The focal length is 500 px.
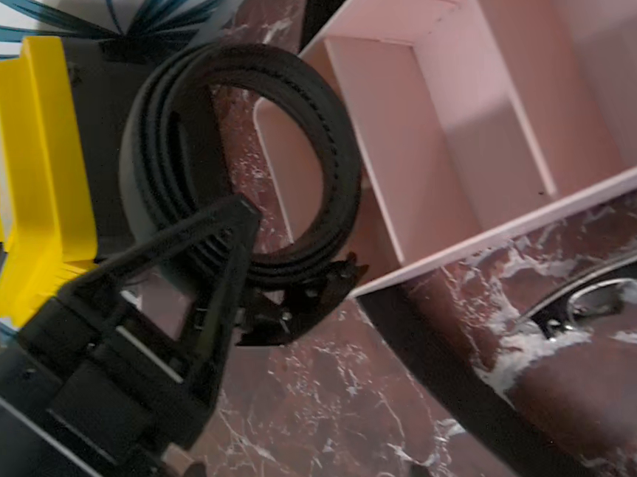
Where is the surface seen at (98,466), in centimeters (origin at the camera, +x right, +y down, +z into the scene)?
(-6.5, 6.2, 14.8)

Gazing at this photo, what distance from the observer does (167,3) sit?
451 mm

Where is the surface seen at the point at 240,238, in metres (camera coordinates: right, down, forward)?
(-0.033, -0.001, 0.205)

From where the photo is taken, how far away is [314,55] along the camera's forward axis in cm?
25.3

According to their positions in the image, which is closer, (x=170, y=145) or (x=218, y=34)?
(x=170, y=145)

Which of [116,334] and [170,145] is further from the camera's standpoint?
[170,145]

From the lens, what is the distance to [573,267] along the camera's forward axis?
23.2 centimetres

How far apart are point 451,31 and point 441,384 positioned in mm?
179

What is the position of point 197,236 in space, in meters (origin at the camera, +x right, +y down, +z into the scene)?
(-0.048, -0.001, 0.192)

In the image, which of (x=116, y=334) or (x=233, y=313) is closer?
(x=116, y=334)

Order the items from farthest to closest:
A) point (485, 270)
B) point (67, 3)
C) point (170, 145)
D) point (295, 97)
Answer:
point (67, 3) → point (485, 270) → point (295, 97) → point (170, 145)

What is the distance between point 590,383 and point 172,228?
0.195 m

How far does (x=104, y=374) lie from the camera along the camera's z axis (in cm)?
15.5

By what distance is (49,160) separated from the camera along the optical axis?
35.3cm

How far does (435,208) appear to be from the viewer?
252mm

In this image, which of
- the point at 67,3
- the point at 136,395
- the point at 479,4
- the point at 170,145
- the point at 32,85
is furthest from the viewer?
the point at 67,3

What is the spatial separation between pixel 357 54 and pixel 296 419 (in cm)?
29.0

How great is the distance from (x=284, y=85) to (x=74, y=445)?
16.2cm

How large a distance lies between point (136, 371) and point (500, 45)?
0.167 metres

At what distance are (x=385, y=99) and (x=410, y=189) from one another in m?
0.047

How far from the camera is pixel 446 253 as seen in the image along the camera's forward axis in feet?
0.691

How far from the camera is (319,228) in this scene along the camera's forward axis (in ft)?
0.759

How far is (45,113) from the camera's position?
359mm
